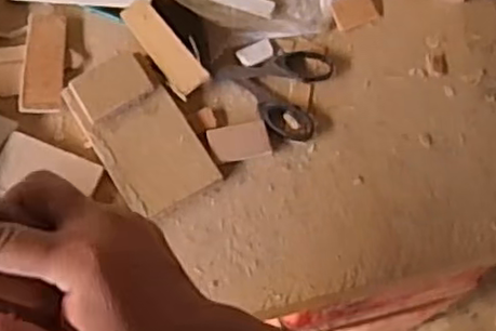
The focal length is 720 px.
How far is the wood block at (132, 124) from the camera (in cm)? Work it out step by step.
Endpoints: (93, 66), (180, 201)
Actual size ≈ 13.0 cm
Apparent size = √((180 − 93)² + (201 − 66)²) = 161 px
Depth = focal length × actual size ÷ apparent size = 720 × 13.0 ÷ 161 = 58.1 cm
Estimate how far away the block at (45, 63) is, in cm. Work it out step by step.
Endpoints: (45, 13), (40, 113)
Actual size ≈ 8.5 cm
Apparent size = √((45 − 40)² + (113 − 13)²) = 100 px
Depth = focal length × actual size ÷ apparent size = 720 × 8.5 ÷ 100 = 61.2 cm
